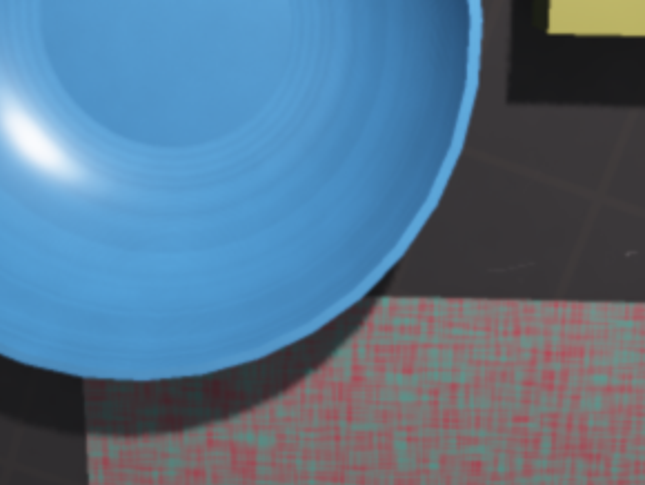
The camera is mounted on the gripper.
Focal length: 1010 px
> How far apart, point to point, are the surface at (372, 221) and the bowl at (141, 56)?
9.5 centimetres
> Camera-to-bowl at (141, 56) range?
32.4 centimetres
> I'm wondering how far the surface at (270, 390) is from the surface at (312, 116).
9.8 centimetres
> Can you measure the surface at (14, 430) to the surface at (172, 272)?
9.8 centimetres
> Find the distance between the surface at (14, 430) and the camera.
36.9 centimetres
